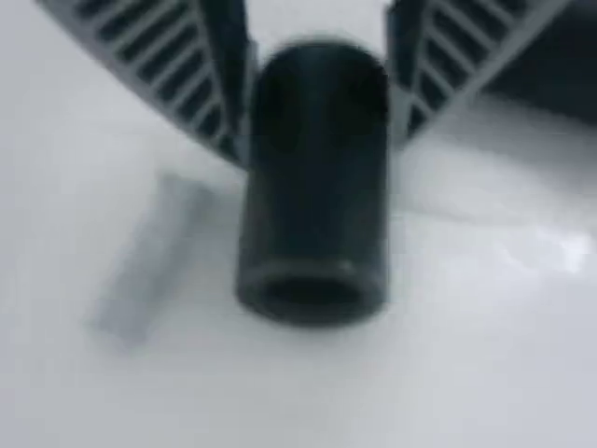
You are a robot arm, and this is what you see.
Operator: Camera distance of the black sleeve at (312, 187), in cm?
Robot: 9.2 cm.
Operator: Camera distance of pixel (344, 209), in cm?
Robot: 9.2 cm.
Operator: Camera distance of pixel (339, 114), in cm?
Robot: 9.5 cm.
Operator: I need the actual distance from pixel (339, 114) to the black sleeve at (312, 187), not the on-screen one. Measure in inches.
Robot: Estimated: 0.7 in.
